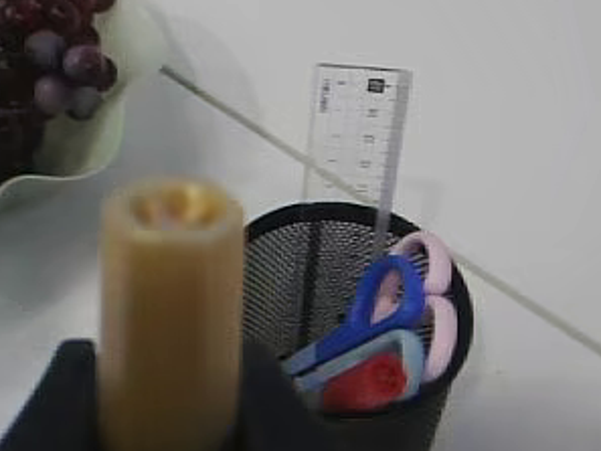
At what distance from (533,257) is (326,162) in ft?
0.54

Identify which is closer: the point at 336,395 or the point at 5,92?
the point at 336,395

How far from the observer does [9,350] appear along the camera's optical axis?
1.360ft

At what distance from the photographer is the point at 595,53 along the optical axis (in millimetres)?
550

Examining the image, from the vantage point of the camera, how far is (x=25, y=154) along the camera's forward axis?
1.471 feet

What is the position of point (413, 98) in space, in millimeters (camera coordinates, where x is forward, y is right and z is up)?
(524, 58, 66)

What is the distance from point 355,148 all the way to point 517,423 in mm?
147

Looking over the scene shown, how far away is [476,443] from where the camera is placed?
0.40m

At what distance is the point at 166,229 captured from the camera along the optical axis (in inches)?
3.50

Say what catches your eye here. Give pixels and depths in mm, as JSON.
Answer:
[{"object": "gold colored glue stick", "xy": [173, 308], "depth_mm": 89}]

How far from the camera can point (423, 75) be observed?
0.54 m

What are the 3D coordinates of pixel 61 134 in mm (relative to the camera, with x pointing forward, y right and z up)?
(469, -115, 44)

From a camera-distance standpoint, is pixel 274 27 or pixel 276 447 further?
pixel 274 27

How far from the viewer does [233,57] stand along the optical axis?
54.0 cm

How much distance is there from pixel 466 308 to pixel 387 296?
0.080 ft

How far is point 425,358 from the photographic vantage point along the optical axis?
306mm

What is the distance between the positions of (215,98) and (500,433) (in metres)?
0.22

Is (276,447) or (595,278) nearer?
(276,447)
